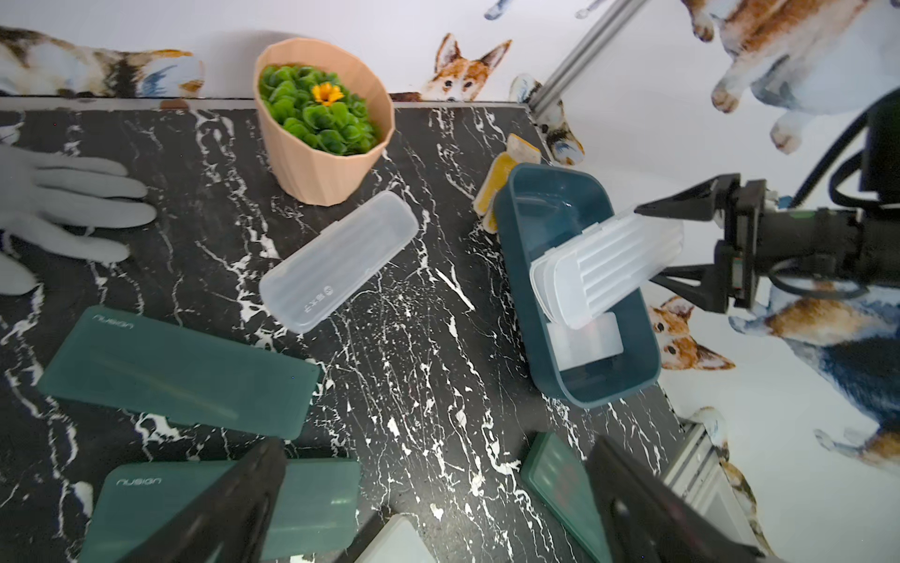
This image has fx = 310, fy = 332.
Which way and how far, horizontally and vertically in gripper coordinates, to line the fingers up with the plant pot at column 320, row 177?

The sideways and vertical offset from the gripper's axis to the plant pot at column 320, row 177 is 12.5 cm to the left and 2.5 cm up.

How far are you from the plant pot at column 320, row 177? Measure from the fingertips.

The gap from the gripper tips to the plant pot is around 30.2 cm.

